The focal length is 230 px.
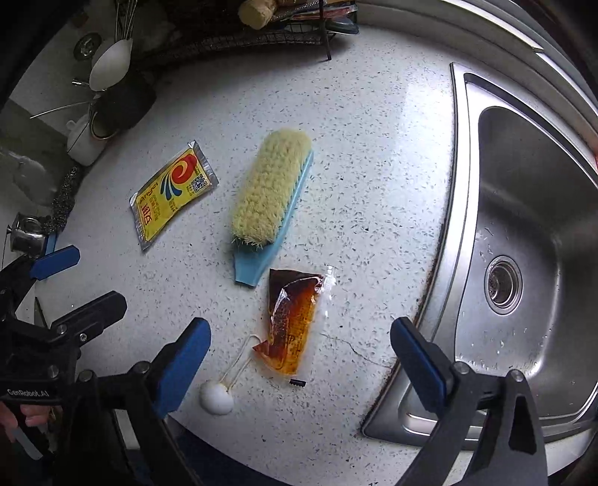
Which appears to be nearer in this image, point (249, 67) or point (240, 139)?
point (240, 139)

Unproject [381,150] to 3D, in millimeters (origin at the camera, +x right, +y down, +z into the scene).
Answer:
(64, -82, 160)

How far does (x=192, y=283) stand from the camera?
166 millimetres

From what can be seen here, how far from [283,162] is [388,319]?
123 millimetres

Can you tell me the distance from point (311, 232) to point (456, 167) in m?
0.131

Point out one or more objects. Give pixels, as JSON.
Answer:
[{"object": "cord", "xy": [216, 398]}]

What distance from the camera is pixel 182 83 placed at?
0.237 meters

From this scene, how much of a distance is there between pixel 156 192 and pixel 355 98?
21.2 cm

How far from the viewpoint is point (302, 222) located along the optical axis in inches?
6.27

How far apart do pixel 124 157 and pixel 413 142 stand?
35.0cm

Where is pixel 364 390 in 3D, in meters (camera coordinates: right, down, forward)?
(0.042, 0.090, 0.128)

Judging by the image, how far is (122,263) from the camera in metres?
0.188

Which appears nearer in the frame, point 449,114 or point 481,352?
point 449,114

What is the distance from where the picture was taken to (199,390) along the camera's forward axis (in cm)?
14.8

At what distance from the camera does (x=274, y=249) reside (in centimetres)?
15.1

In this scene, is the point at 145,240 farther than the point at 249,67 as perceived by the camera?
No

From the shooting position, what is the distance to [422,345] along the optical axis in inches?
3.03

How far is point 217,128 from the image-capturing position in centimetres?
19.6
